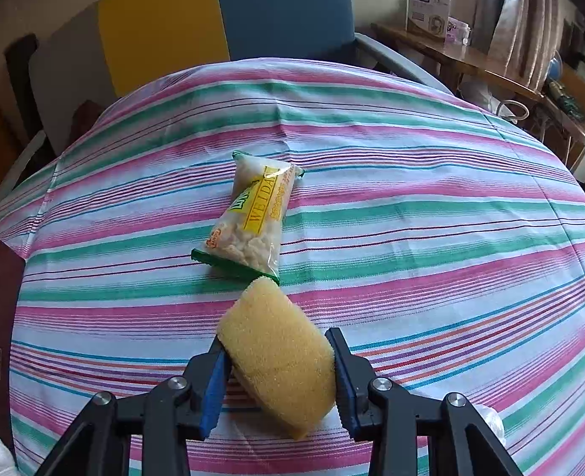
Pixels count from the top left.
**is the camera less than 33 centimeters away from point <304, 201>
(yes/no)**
Yes

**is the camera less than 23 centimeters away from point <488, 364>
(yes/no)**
Yes

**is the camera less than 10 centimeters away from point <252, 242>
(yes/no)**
No

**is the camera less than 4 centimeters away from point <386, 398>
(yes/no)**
No

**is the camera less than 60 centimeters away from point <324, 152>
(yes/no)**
Yes

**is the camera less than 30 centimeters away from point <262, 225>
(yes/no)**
Yes

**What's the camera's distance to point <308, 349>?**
Approximately 9.5 centimeters.

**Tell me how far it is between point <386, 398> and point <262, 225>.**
Straight line: 12.3 centimeters.

